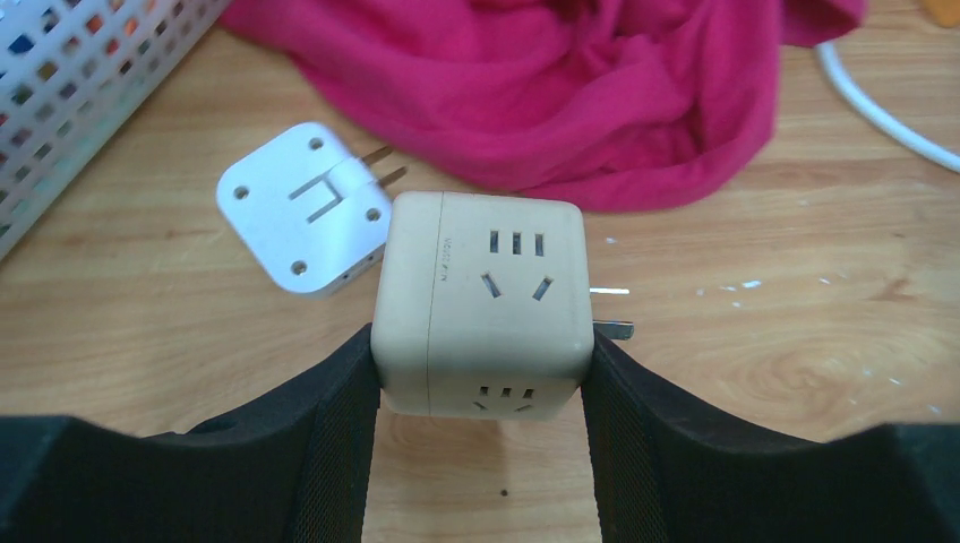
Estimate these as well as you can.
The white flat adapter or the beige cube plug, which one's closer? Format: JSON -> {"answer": "beige cube plug"}
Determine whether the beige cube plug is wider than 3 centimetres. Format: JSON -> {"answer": true}
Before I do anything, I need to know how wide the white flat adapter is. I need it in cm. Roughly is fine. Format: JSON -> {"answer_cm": 6}
